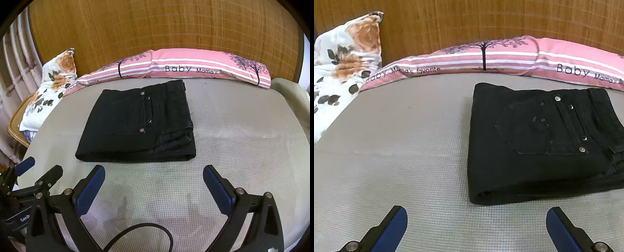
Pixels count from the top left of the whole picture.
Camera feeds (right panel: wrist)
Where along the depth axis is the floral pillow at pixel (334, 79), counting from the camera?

21.8 in.

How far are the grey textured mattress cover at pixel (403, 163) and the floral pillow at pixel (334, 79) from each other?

Roughly 21.7 in in a straight line.

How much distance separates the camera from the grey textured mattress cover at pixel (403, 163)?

Depth: 11.0 in.

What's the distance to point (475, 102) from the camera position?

The camera is 12.4 in from point (475, 102).

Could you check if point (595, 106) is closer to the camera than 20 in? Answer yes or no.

yes

